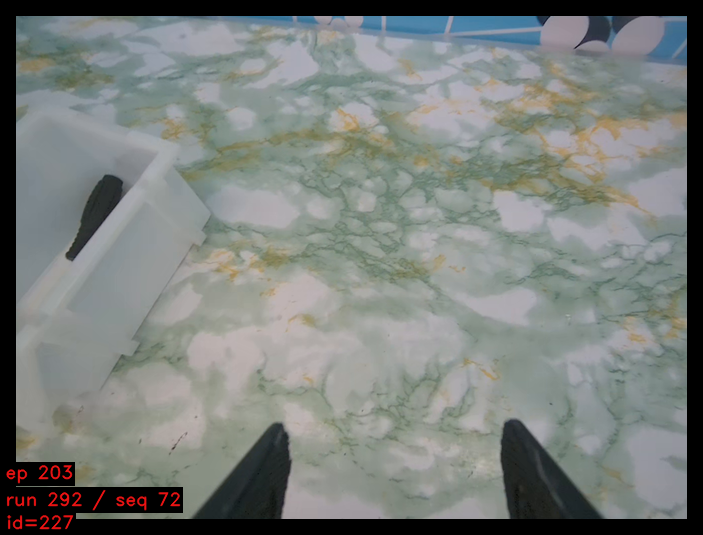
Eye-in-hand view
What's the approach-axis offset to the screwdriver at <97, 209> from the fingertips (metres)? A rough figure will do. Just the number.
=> 0.20
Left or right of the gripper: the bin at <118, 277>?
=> left
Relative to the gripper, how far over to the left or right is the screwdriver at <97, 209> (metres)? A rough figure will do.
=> 0.24 left
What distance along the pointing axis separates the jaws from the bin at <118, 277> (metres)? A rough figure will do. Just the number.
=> 0.13
